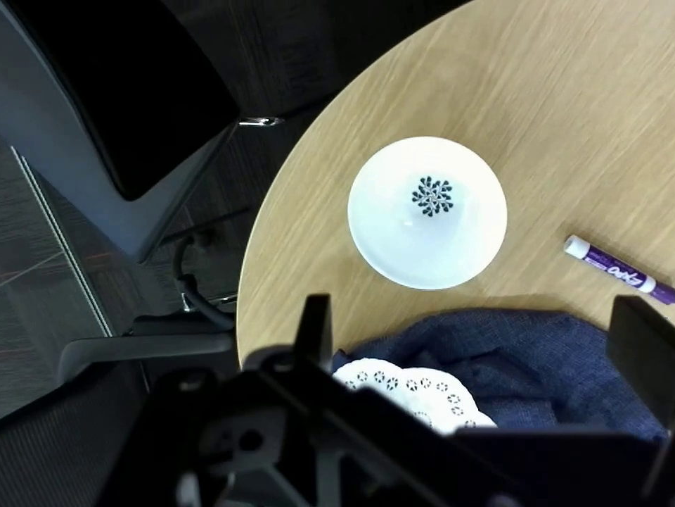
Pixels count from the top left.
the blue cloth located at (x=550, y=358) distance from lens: 0.553 meters
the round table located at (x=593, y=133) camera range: 0.458 meters
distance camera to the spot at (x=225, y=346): 0.871 meters
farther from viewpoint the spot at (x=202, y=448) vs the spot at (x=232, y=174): The spot at (x=232, y=174)
